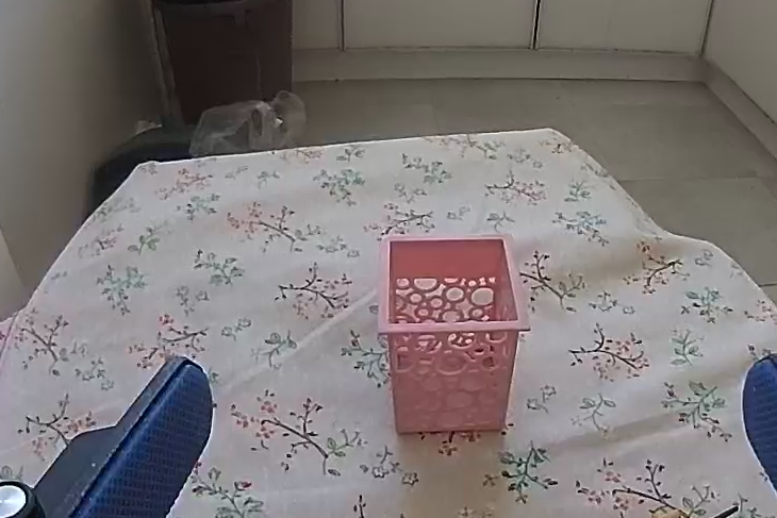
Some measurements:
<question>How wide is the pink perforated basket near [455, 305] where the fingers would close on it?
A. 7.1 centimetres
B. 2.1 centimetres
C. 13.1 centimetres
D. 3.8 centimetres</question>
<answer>A.</answer>
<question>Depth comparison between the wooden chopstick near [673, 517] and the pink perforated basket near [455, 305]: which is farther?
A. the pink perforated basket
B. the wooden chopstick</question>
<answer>A.</answer>
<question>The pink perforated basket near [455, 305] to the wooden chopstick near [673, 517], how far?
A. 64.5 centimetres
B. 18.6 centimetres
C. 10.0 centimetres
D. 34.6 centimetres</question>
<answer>B.</answer>
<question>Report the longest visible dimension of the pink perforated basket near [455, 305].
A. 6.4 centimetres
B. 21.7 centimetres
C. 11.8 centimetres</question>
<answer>C.</answer>
